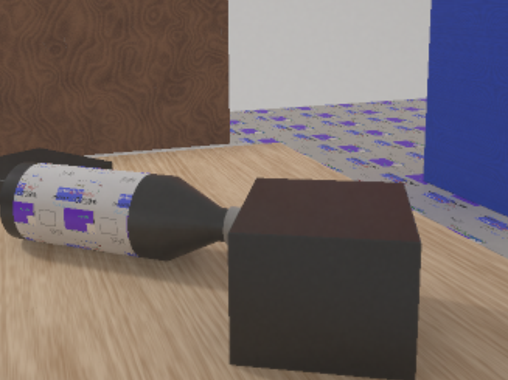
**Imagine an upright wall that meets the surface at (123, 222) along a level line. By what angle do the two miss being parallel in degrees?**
roughly 7 degrees

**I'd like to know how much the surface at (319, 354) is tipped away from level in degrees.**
roughly 90 degrees

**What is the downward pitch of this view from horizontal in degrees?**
roughly 16 degrees

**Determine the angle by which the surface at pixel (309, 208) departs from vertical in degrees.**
roughly 90 degrees

